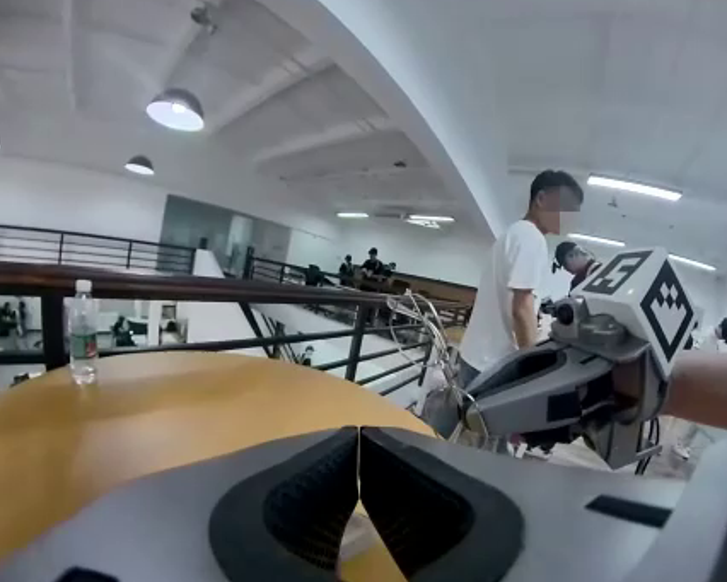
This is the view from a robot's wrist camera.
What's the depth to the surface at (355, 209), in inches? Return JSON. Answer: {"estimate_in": 252.0}
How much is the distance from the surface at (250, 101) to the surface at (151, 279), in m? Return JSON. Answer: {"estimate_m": 4.252}
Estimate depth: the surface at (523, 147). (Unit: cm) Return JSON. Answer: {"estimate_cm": 328.0}
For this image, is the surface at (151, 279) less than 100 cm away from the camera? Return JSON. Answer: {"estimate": true}
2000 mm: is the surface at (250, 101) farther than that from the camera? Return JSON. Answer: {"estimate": true}
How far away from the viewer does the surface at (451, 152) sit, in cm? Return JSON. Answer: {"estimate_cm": 185.8}
